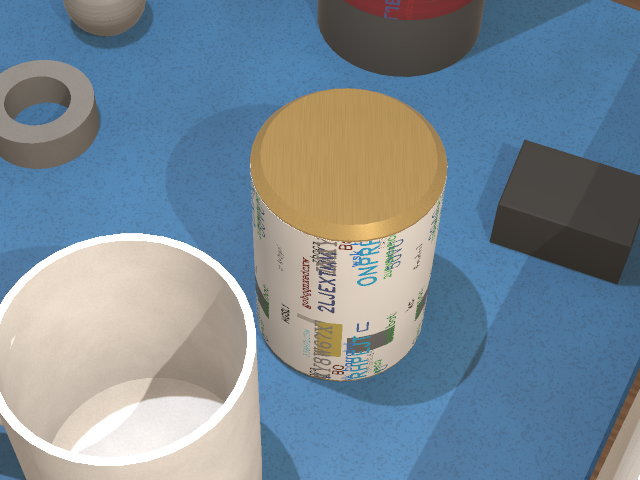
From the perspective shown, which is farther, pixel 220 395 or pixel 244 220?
pixel 244 220

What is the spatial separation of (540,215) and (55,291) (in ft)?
0.715

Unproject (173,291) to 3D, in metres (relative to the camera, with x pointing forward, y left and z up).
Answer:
(0.455, 0.055, -0.019)

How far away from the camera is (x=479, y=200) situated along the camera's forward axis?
57.6 centimetres

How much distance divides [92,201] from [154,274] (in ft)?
0.445

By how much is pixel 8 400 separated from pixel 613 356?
0.852 ft

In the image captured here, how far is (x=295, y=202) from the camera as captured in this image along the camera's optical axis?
0.435 meters

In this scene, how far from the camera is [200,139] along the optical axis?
0.596 meters

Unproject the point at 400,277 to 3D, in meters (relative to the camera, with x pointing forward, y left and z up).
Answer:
(0.460, -0.031, -0.014)

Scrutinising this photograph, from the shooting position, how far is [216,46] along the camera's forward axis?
0.633m

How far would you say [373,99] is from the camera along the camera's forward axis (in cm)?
46.5

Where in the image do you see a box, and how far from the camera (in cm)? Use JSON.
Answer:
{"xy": [569, 211], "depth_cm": 53.5}

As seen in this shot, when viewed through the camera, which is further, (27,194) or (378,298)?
(27,194)

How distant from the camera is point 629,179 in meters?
0.546

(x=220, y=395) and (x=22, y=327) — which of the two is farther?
(x=220, y=395)

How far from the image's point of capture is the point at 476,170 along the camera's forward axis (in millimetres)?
587

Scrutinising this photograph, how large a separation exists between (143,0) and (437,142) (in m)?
0.231

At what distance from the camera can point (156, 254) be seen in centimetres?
43.7
